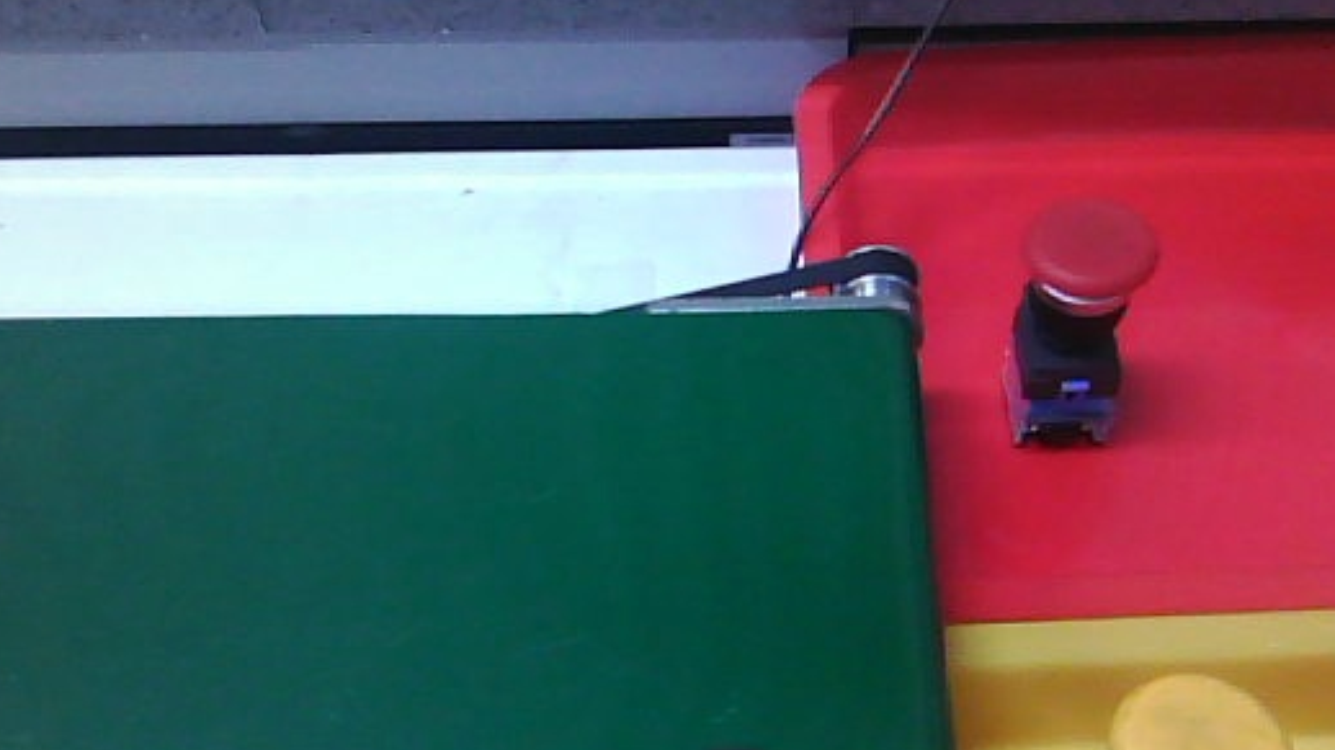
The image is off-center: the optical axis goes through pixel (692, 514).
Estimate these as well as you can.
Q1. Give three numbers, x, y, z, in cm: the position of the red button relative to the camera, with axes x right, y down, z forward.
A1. (11.3, -7.5, 36.0)

